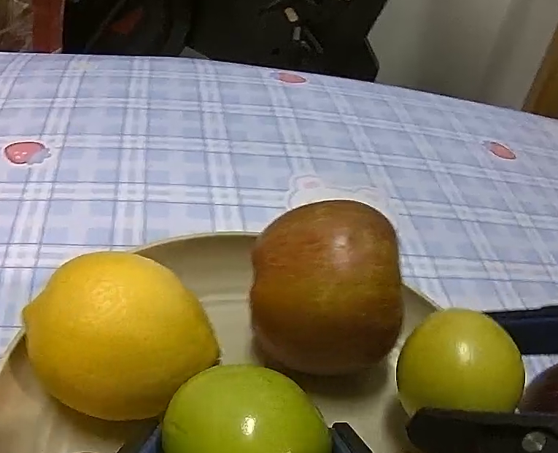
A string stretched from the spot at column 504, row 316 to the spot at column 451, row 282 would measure 89 millimeters.
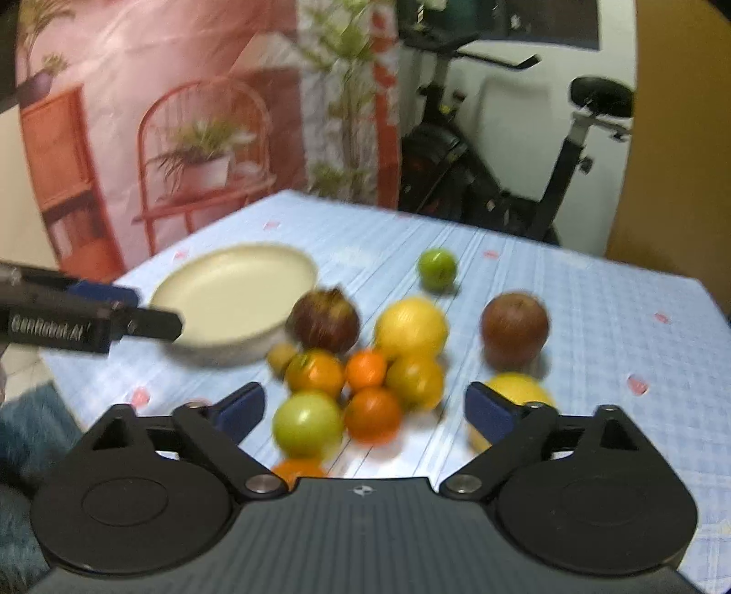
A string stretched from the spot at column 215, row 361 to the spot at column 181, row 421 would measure 236 millimeters.
